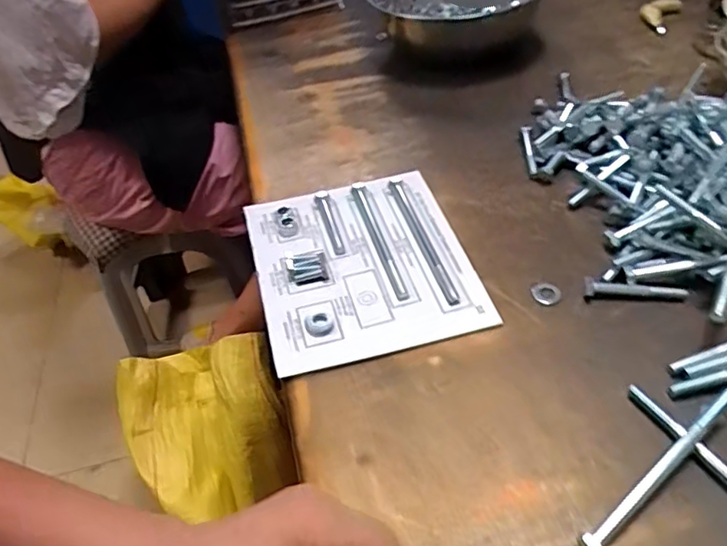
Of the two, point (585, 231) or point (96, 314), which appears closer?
point (585, 231)

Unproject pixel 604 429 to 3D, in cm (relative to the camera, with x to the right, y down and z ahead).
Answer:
(17.0, 11.1, 41.4)

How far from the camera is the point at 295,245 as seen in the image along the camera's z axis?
573 millimetres

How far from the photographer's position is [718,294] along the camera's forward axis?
437 millimetres

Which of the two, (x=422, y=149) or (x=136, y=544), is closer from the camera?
(x=136, y=544)

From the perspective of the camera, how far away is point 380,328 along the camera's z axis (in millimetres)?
496

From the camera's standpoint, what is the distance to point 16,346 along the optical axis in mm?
1488

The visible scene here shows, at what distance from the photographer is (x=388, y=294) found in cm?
52.0

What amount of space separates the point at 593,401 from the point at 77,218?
0.895 metres

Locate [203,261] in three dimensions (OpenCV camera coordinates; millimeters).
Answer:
(-429, -30, 1576)

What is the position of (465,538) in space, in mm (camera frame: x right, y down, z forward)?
(64, 168, 371)

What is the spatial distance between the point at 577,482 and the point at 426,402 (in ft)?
0.386

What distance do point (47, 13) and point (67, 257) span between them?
115.5 cm

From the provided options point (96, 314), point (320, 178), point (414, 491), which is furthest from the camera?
point (96, 314)

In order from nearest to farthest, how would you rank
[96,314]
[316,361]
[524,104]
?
1. [316,361]
2. [524,104]
3. [96,314]

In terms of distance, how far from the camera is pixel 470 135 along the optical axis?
692 mm

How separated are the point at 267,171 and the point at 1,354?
47.31 inches

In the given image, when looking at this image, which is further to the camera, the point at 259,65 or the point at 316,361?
the point at 259,65

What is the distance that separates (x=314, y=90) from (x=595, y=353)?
21.31 inches

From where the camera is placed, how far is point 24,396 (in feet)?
4.755

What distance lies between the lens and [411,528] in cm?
38.0

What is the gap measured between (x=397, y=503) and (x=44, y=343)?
1.351m

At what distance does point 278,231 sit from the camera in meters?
0.593
